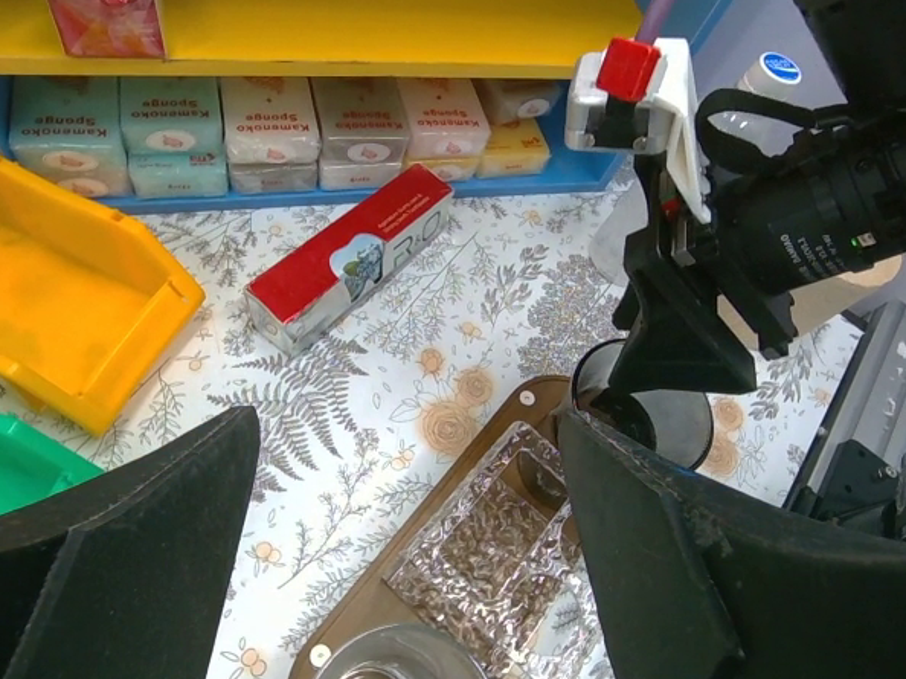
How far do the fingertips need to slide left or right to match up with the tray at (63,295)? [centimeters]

For the tray at (63,295): 25.3 centimeters to the left.

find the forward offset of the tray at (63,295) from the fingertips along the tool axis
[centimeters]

22.0 centimeters more.

